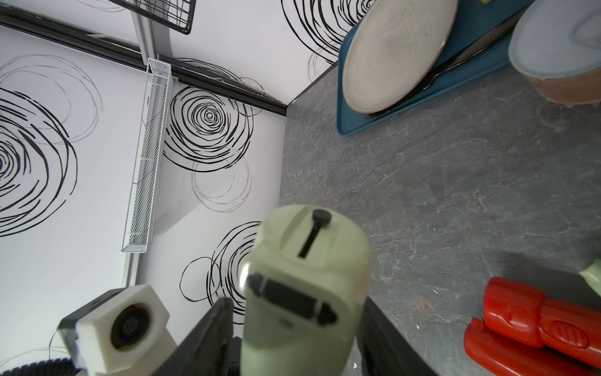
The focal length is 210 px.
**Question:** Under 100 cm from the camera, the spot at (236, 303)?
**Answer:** yes

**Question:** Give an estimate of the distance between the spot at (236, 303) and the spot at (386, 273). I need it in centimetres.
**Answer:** 55 cm

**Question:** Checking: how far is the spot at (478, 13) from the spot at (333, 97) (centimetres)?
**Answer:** 28 cm

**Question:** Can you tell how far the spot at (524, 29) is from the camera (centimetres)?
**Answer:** 17 cm

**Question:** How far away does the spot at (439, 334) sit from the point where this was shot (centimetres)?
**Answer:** 25 cm

